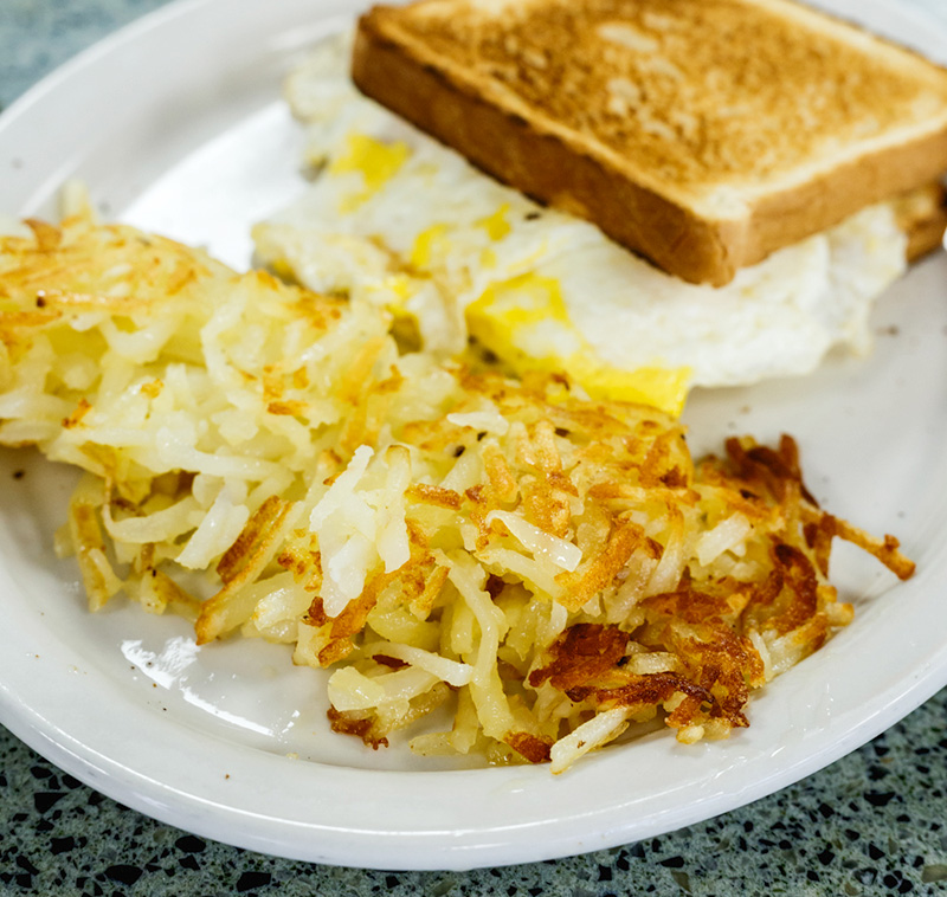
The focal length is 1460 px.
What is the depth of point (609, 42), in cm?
35.1
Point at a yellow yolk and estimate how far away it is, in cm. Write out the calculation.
Position in the image: (561, 347)
Edge pixels: (474, 302), (682, 406)
Apparent size = √((682 − 474)² + (406 − 302)²) = 233 px
Real size ≈ 5.1 cm
Depth = focal length × real size / apparent size = 1460 × 5.1 / 233 = 32.0 cm
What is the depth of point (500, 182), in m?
0.339
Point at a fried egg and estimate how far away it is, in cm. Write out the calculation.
Position in the image: (552, 268)
Edge pixels: (301, 197), (869, 348)
Apparent size = √((869 − 301)² + (348 − 197)²) = 588 px
Real size ≈ 13.1 cm
Depth = focal length × real size / apparent size = 1460 × 13.1 / 588 = 32.5 cm
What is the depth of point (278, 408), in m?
0.278
